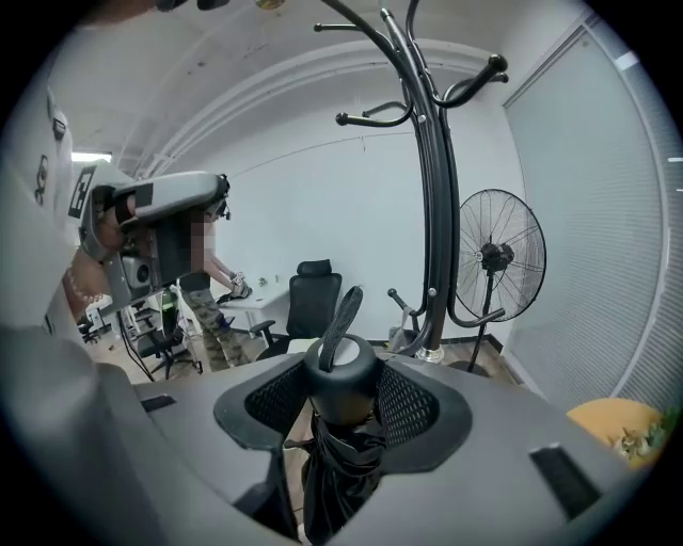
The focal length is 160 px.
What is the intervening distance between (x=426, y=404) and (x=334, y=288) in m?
1.38

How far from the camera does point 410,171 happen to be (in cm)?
122.2

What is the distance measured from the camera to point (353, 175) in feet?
4.38

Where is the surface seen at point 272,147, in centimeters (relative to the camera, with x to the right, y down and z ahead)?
(-78.5, -140.5, 143.0)

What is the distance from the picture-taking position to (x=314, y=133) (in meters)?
1.32

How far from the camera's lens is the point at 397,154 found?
121.3cm

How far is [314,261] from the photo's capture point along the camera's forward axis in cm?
154.5

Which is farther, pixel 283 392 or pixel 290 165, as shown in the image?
pixel 290 165

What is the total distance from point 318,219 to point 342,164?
56.8cm

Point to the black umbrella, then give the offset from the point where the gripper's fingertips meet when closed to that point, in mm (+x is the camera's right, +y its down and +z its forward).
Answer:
(339, 398), offset (5, 23, -24)

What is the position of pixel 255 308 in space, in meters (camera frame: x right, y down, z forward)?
(-0.708, 0.287, 1.186)

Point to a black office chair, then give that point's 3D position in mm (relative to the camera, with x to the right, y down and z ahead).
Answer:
(315, 298), at (-252, 226, 1431)

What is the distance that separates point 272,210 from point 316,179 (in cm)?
57.2

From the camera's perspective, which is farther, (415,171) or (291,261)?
(291,261)

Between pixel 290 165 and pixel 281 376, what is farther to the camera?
pixel 290 165

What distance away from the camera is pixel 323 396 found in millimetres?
85

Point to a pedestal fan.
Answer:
[498, 257]

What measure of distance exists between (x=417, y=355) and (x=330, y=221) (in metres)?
1.40

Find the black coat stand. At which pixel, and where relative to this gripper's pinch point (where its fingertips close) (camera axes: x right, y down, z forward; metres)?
[434,204], offset (0.129, -0.145, 0.080)

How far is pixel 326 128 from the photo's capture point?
50.49 inches

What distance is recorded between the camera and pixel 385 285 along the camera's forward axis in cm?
147.8
